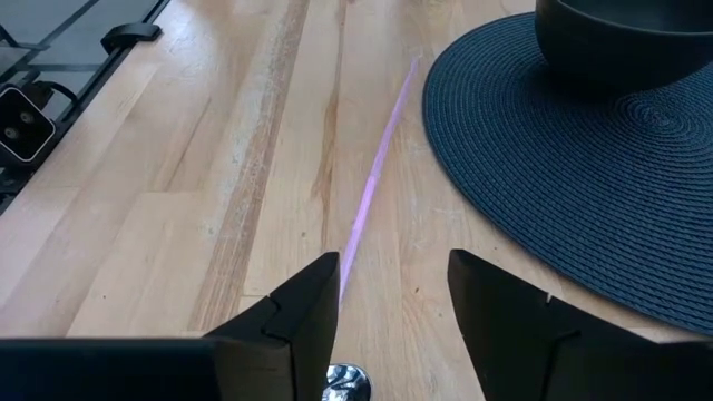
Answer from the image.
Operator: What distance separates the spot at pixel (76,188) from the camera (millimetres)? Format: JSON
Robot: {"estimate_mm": 268}
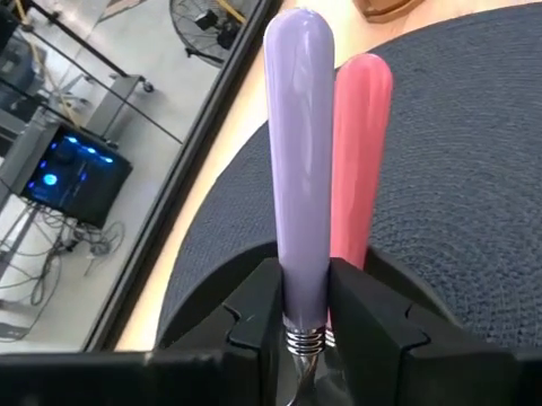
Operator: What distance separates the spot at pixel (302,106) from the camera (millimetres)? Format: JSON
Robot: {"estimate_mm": 80}
